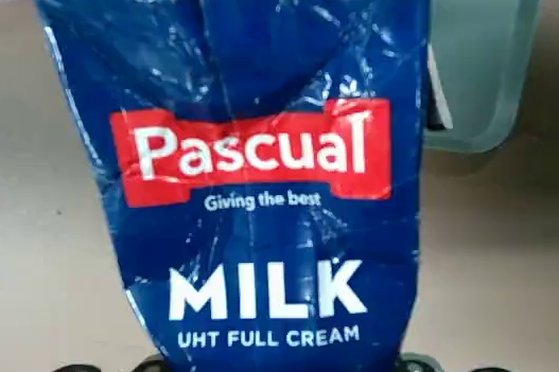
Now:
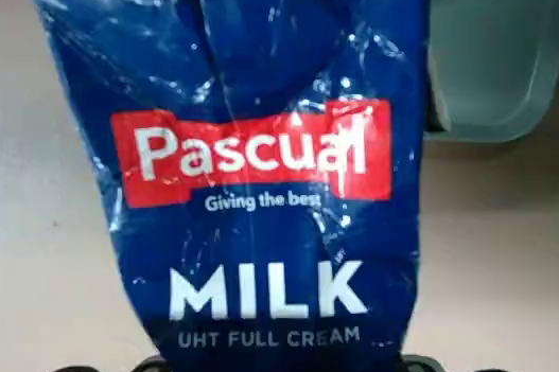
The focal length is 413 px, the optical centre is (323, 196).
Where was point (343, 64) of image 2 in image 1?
moved
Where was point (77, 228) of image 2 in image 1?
[81, 221]
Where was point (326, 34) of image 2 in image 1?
moved
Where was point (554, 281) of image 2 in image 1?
[535, 297]
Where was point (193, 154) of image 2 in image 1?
moved
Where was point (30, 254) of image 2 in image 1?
[28, 247]
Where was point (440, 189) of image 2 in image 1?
[425, 197]
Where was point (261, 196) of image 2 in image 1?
moved
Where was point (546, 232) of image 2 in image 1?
[524, 245]
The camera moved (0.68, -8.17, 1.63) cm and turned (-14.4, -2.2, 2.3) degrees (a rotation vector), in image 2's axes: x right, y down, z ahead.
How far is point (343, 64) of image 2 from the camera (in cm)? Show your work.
Match in image 1: it moved, so can't triangulate
Depth by eye ≈ 7.3 cm
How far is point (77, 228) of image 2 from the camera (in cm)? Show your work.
Match in image 1: (81, 221)
Lens distortion: small
With the camera's turn undone = (81, 221) rotated by (14.4, 2.2, -2.3) degrees = (98, 126)
Disparity in y = 126 - 228 = -102 px
Pixels from centre = 126 - 196 = -70 px
Depth = (focal length · move down - pixels from centre · move ahead) / disparity = (413 · (-8.17) - (-70) · 1.63) / (-102) = (-3374.21 - (-114.1)) / (-102) = -3260.11 / (-102) = 32.0 cm
